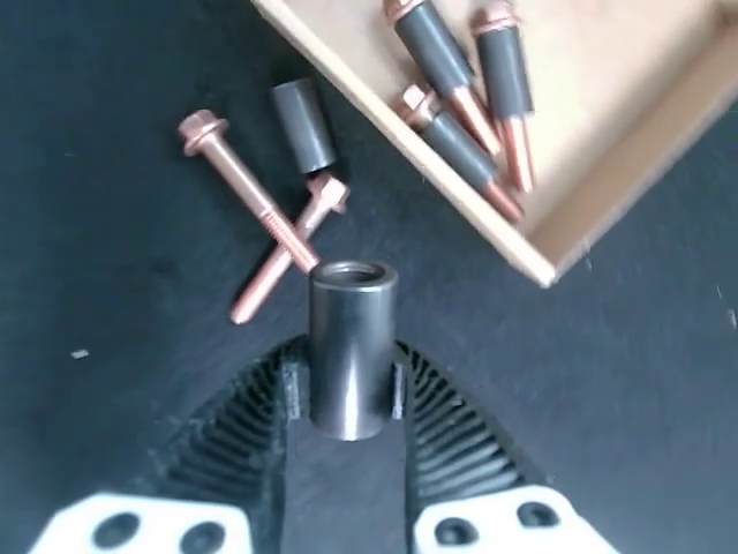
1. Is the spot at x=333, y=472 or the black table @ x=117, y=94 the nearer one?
the black table @ x=117, y=94
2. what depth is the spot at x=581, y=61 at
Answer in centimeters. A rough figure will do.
around 24 centimeters
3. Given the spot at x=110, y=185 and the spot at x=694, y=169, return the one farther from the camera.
the spot at x=694, y=169
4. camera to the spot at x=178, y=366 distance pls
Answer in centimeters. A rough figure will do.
around 25 centimeters
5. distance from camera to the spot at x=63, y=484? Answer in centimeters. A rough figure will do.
around 25 centimeters
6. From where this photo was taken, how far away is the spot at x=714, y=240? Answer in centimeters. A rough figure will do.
around 28 centimeters
